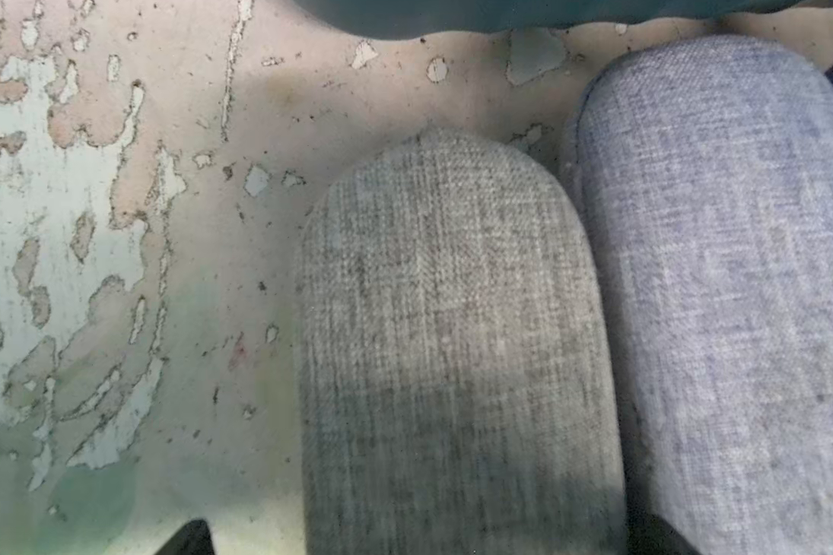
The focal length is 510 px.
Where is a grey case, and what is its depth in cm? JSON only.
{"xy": [452, 348], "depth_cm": 8.4}
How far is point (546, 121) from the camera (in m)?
0.160
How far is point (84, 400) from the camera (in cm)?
14.2
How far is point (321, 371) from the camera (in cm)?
8.5
